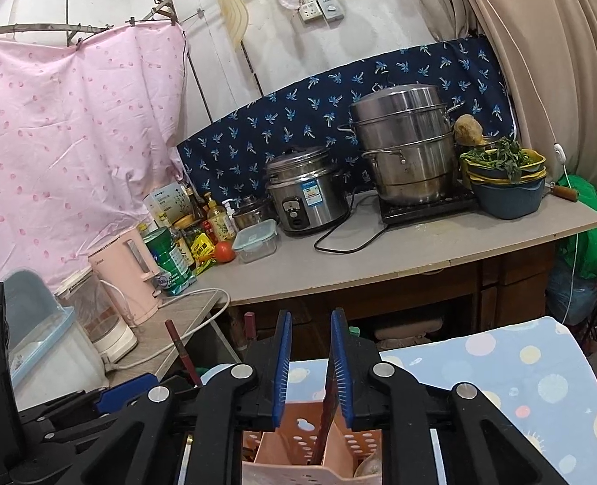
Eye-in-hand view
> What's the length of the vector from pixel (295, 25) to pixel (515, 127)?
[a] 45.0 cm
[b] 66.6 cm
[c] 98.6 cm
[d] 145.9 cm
c
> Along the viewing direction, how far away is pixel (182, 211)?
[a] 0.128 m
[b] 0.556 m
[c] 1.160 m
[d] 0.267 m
c
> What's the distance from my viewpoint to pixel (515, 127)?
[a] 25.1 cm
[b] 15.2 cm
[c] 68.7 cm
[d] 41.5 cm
c
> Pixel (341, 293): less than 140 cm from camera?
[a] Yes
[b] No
a
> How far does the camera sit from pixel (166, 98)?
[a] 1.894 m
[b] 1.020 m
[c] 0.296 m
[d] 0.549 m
b
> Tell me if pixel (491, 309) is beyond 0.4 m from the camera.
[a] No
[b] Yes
b
